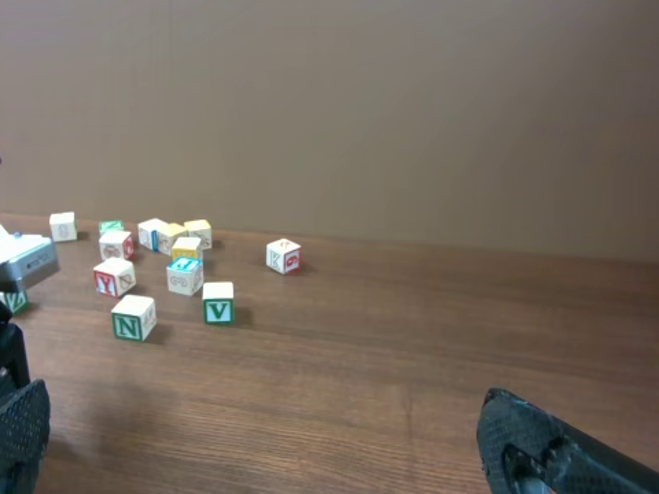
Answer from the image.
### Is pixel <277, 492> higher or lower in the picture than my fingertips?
Pixel <277, 492> is lower in the picture.

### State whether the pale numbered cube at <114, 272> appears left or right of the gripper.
The pale numbered cube at <114, 272>? left.

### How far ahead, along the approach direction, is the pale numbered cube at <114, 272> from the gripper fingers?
Around 0.348 metres forward.

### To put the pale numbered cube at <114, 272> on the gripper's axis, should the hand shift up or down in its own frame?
You'd move down.

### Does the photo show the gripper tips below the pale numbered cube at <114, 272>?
Yes.

